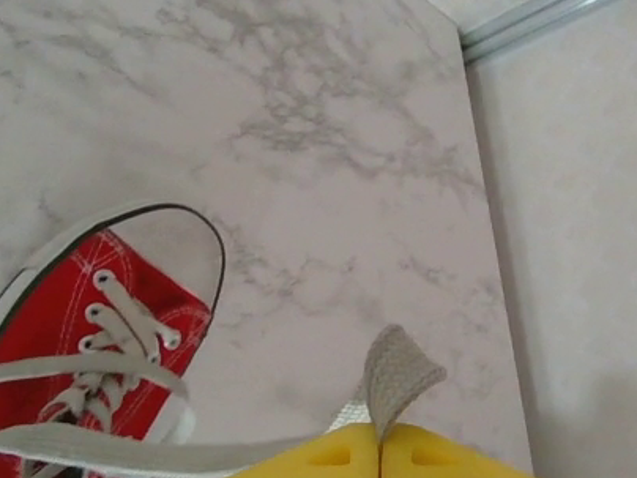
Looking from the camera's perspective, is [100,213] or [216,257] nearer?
[100,213]

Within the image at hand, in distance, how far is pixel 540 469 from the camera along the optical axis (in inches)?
27.20

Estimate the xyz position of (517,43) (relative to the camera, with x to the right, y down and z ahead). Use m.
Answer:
(0.260, -0.254, 0.791)

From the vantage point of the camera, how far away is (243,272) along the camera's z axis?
0.41 metres

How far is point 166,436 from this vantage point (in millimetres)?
313

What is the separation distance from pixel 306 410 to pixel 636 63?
0.56 meters

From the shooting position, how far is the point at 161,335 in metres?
0.30

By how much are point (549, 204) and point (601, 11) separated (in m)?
0.24

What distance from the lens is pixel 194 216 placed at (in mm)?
336

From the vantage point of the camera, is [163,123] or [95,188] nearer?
[95,188]

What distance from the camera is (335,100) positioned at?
544mm

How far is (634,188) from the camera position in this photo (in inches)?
26.13

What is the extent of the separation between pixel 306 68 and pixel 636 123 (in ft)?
1.30

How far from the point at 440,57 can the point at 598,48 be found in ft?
0.62

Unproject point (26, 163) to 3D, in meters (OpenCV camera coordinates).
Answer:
(-0.146, -0.038, 0.325)

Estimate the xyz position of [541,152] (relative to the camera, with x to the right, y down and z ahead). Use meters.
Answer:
(0.277, -0.108, 0.750)

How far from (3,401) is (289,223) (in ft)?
0.80

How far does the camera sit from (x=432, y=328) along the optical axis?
0.56m

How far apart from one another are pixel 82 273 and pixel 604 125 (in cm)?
61.7

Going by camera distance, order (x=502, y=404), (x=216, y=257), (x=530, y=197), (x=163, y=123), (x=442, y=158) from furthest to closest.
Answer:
(x=530, y=197), (x=442, y=158), (x=502, y=404), (x=163, y=123), (x=216, y=257)

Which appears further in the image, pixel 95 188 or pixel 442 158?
pixel 442 158

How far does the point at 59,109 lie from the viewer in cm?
34.6

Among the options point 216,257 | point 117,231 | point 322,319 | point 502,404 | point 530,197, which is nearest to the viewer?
point 117,231
